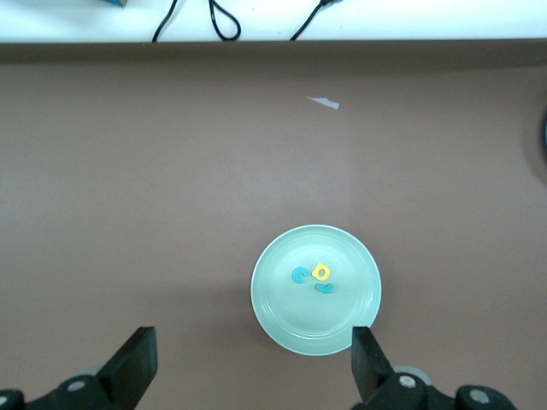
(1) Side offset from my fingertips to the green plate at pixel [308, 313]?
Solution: 6.1 cm right
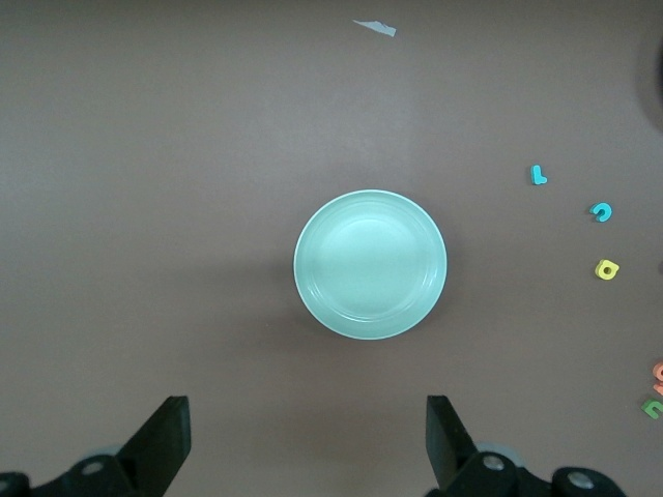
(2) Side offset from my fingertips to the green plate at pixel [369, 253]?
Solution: 5.6 cm right
